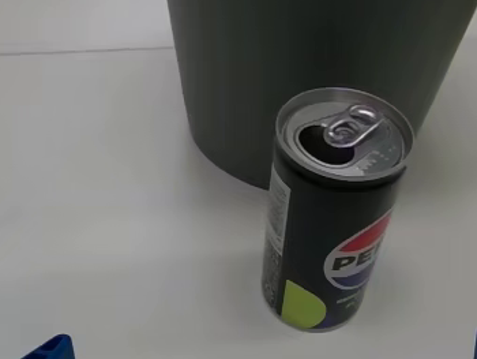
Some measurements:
Can the hand, opened 70 mm, get around the can near (335, 172)? Return a boolean. true
Estimate the distance between the camera and the can near (335, 172). I need it in millimeters. No need to be exact. 191 mm
